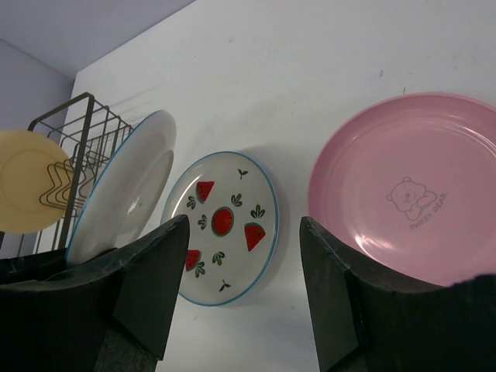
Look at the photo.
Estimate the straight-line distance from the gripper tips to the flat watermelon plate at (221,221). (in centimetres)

Something like 27.1 centimetres.

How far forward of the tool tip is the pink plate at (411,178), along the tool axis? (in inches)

Roughly 4.6 inches.

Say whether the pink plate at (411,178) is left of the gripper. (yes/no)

no

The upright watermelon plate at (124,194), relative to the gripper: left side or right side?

It's left for the upright watermelon plate at (124,194).

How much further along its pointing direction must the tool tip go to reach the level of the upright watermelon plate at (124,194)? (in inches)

Roughly 2.9 inches ahead of the tips.

